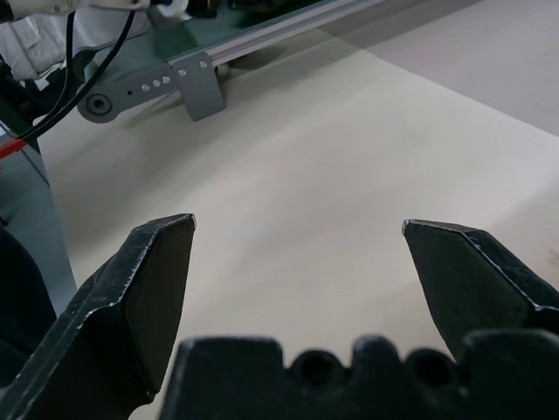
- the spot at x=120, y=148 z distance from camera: 36.2 centimeters
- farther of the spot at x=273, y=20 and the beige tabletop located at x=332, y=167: the spot at x=273, y=20
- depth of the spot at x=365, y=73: 37.0 centimeters
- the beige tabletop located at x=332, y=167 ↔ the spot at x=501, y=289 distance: 22.0 centimeters
